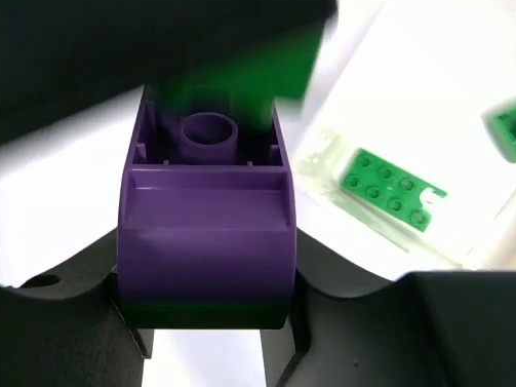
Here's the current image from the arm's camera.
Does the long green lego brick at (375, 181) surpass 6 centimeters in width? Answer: no
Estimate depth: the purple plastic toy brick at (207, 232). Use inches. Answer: 2.8 inches or so.
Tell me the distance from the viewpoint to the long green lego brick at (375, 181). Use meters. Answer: Approximately 0.284 meters.
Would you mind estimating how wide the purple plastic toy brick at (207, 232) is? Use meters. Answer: That'd be about 0.032 meters.
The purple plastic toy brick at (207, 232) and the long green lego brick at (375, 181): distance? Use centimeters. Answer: Close to 24.2 centimeters.
